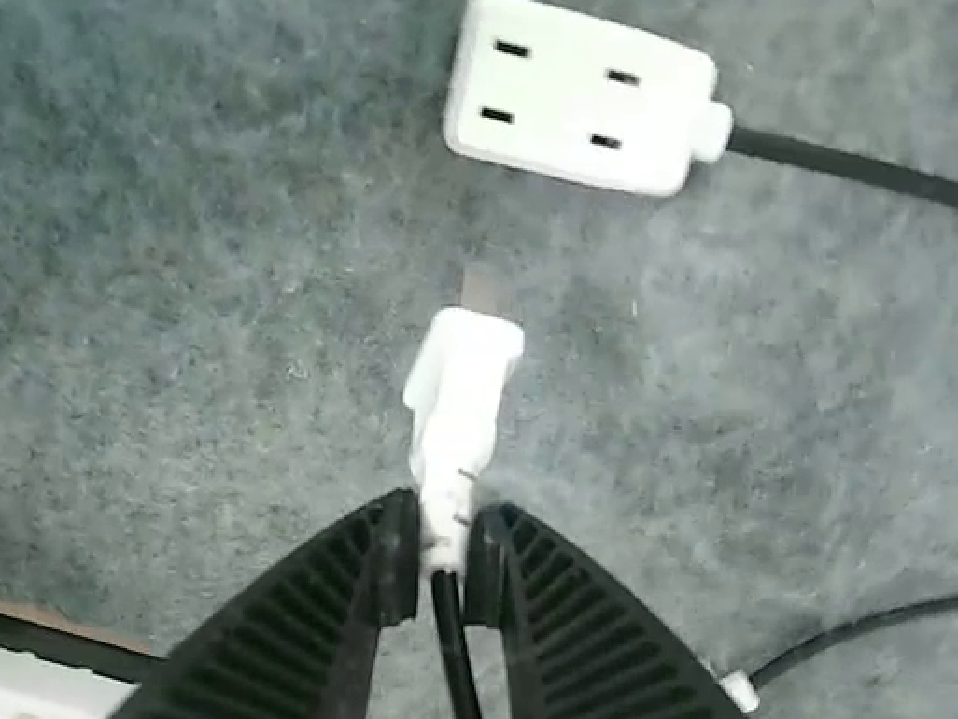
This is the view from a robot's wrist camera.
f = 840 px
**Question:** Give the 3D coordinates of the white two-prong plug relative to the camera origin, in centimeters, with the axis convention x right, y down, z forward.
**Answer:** -0.6, 0.0, 14.1

